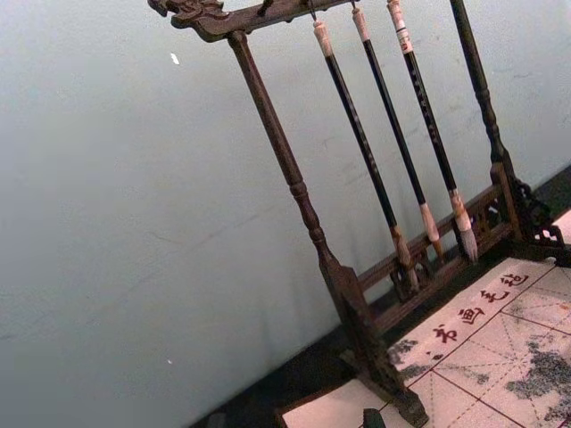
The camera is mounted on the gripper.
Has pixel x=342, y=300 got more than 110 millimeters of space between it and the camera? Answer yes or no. Yes.
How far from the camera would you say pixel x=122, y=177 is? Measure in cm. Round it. 31
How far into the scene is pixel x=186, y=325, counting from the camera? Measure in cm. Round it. 35
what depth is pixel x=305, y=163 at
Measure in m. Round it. 0.38
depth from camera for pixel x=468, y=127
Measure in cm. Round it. 44
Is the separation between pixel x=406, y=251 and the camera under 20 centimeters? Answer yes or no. No.
